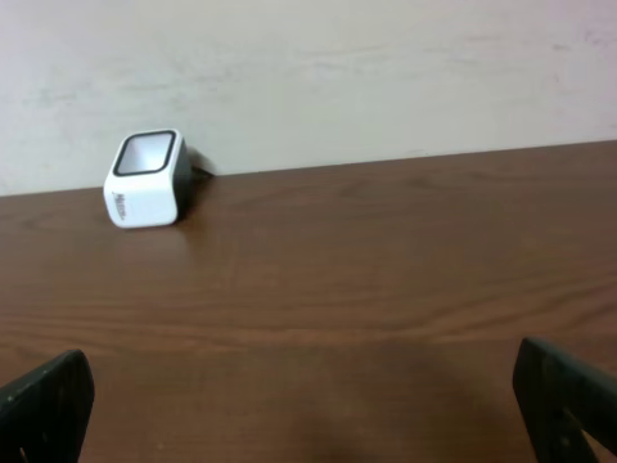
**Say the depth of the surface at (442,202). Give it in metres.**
~0.471 metres

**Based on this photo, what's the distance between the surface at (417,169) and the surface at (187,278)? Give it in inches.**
~12.7 inches

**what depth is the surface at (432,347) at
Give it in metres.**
~0.304 metres

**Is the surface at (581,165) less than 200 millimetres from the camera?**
Nope

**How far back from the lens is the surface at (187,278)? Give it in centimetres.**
~41.0 centimetres

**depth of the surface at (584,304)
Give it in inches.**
~12.6 inches

